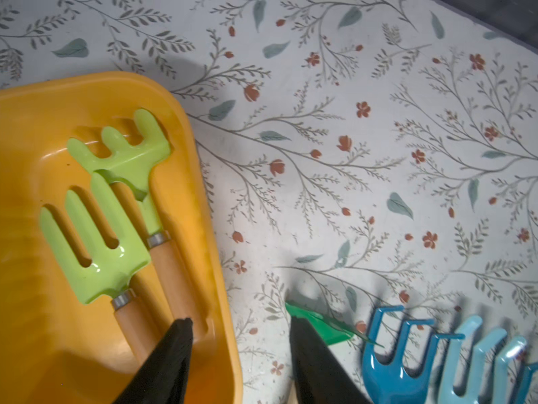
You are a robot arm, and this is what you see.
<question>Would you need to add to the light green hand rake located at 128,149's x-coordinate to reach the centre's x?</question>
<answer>yes</answer>
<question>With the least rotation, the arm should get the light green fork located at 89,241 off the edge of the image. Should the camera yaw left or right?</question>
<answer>right</answer>
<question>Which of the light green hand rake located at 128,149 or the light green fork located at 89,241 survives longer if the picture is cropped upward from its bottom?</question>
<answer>the light green hand rake</answer>
